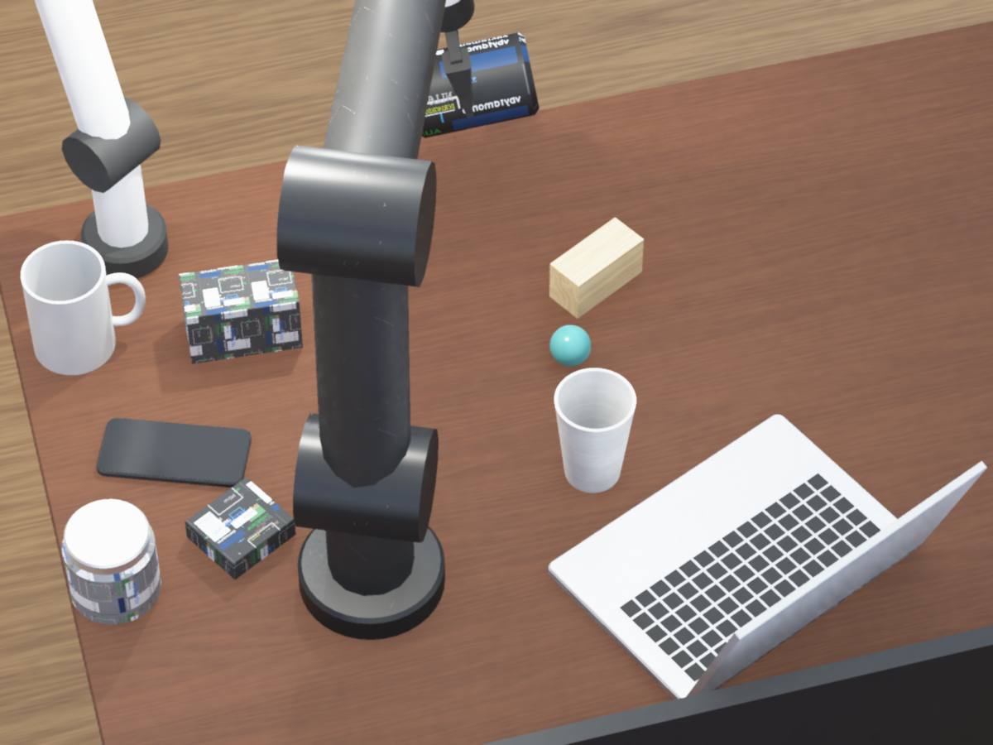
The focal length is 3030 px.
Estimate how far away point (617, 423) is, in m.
3.040
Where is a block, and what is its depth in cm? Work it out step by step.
Pixel: (596, 267)
Opposite edges: (552, 299), (639, 236)
Span in pixels = √((639 − 552)² + (299 − 236)²) = 107 px
Real span ≈ 11.3 cm
Depth = focal length × real span / span in pixels = 3030 × 11.3 / 107 = 320.0 cm
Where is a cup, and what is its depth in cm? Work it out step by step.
Pixel: (593, 426)
Opposite edges: (590, 368), (607, 488)
Span in pixels = √((607 − 590)² + (488 − 368)²) = 121 px
Real span ≈ 12.7 cm
Depth = focal length × real span / span in pixels = 3030 × 12.7 / 121 = 318.0 cm
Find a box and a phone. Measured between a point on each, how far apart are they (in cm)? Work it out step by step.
Box: pixel (240, 311), depth ≈ 311.0 cm
Phone: pixel (174, 452), depth ≈ 307.5 cm
Offset in the image plane ≈ 15.7 cm
Depth offset = 311.0 − 307.5 = 3.5 cm
Straight-line distance = √(offset in the image plane² + depth offset²) = √(15.7² + 3.5²) = 16.1 cm
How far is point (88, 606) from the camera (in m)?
2.929
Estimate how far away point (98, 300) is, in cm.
308.9
